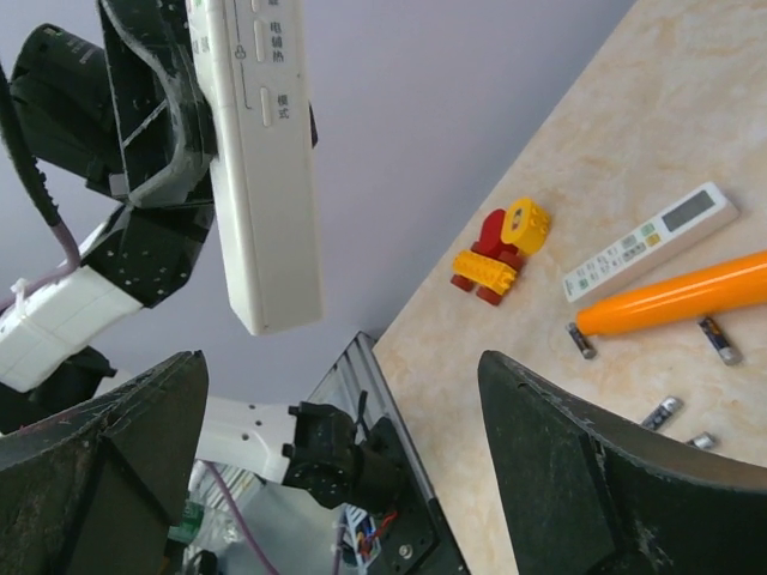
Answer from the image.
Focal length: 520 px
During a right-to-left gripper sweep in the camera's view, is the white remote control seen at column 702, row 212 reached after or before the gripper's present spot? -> Before
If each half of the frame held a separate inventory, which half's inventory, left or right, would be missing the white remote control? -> Left
